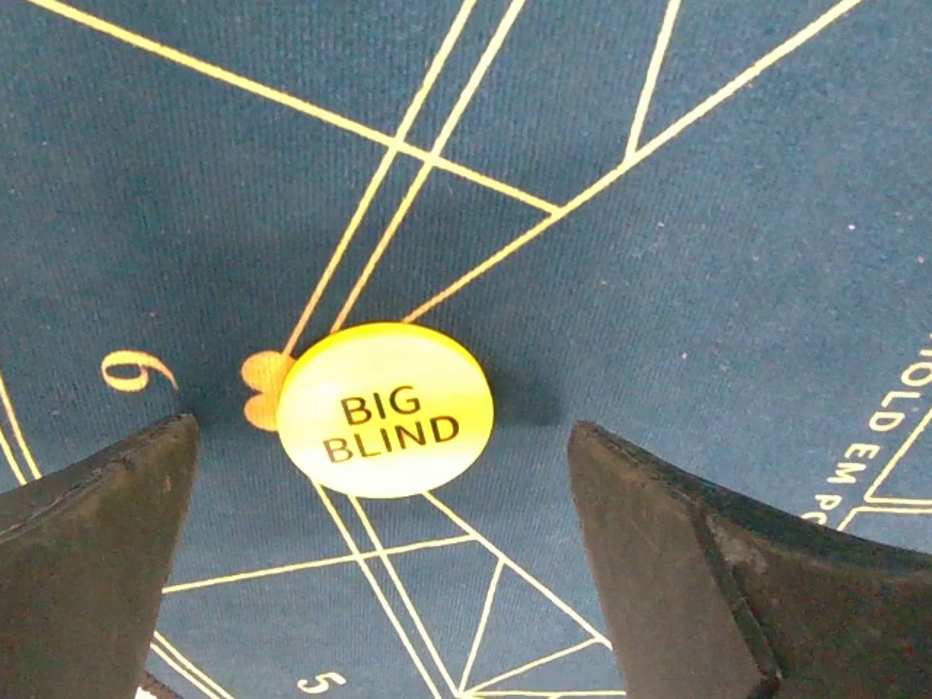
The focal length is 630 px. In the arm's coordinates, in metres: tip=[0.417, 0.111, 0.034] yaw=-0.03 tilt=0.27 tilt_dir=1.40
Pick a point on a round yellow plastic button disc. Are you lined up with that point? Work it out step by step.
Round yellow plastic button disc: pixel (385, 411)
Going straight down, the gripper lands at: (378, 429)
Error right in the image ≈ 0.001 m
Error up in the image ≈ 0.007 m
Image right, in the arm's axes = (cos(yaw), sin(yaw)) = (cos(-0.03), sin(-0.03)) = (1.000, -0.030)
Image up, in the arm's axes = (-sin(yaw), cos(yaw)) = (0.030, 1.000)
Move = error right × image right + error up × image up = 0.001 × (1.000, -0.030) + 0.007 × (0.030, 1.000) = (0.001, 0.007) m
Goal = tip + move = (0.417, 0.111) + (0.001, 0.007) = (0.418, 0.118) m
Length of the move = √(0.001² + 0.007²) = 0.007 m
Lined up (within 0.02 m)? 0.007 < 0.02, so yes
